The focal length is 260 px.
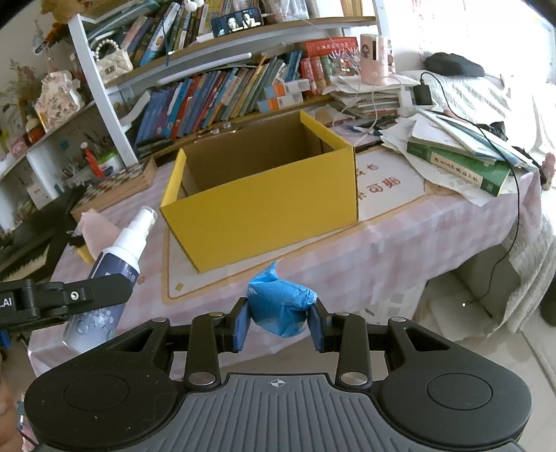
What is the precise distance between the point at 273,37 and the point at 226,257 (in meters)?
0.858

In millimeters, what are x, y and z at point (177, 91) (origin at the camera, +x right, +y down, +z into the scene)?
(-332, -484, 694)

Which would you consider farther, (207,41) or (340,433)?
(207,41)

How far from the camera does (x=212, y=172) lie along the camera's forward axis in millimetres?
480

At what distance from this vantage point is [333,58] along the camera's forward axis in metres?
0.713

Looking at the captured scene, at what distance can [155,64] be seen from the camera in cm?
58.1

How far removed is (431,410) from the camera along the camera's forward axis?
40 millimetres

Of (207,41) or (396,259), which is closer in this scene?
(396,259)

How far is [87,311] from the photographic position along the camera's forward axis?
115 millimetres

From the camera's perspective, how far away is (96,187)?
0.671 m

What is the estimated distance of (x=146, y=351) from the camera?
0.211 feet

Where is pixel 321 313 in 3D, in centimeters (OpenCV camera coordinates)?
(1.8, 3.1, 10.7)

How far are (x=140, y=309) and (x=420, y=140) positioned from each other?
564 mm

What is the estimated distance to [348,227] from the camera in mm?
358

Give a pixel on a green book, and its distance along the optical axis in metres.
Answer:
[462,167], 0.364 metres

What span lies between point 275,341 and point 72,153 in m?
1.145

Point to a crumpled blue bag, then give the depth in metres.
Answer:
(280, 306), 0.125 metres

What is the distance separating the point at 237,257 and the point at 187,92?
2.176ft

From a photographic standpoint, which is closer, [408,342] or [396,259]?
[408,342]
